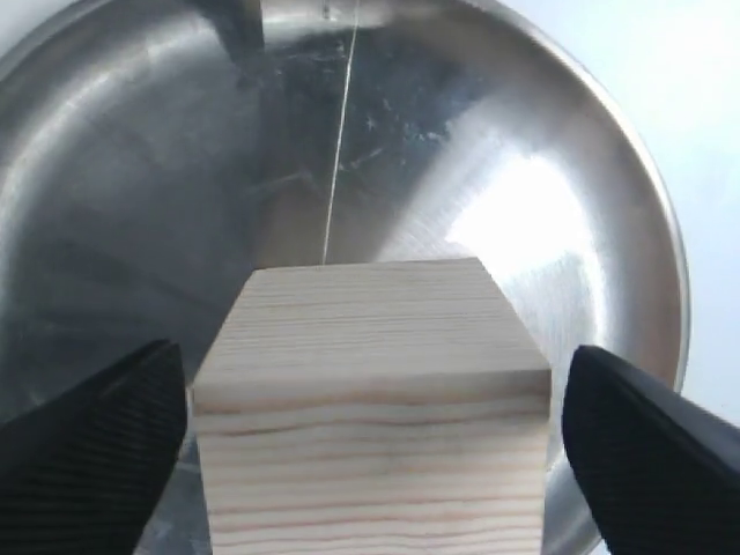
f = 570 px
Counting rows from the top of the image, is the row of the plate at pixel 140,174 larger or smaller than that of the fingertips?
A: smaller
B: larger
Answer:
A
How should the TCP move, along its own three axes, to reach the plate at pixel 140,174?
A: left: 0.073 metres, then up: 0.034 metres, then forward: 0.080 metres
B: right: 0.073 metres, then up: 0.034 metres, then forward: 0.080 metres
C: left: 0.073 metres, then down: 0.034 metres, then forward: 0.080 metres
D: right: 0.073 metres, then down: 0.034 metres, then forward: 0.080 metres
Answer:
A
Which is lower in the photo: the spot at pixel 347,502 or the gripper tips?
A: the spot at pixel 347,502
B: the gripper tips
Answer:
A
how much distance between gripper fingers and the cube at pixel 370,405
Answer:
0.012 metres
